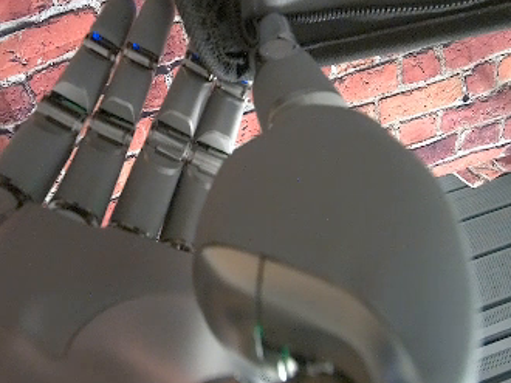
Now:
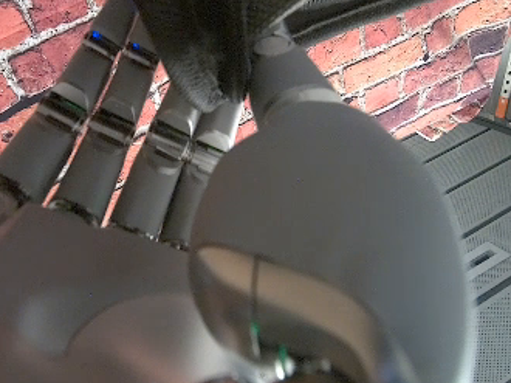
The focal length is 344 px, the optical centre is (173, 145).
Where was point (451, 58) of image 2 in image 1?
[493, 102]
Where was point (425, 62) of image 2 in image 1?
[464, 103]
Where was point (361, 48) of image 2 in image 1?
[398, 82]
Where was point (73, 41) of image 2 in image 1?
hidden
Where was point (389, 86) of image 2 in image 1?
[426, 122]
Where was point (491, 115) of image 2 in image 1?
out of view
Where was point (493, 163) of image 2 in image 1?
out of view
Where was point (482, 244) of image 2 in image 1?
out of view
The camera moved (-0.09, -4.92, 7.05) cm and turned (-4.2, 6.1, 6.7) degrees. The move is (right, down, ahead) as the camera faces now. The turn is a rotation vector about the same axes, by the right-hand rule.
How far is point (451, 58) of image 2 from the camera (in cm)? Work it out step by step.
Same point in image 1: (493, 102)
Lens distortion: small, but non-square pixels can throw off triangulation
Estimated depth ≈ 77.9 cm
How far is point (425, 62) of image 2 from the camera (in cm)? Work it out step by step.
Same point in image 1: (464, 103)
Lens distortion: small, but non-square pixels can throw off triangulation
Estimated depth ≈ 75.9 cm
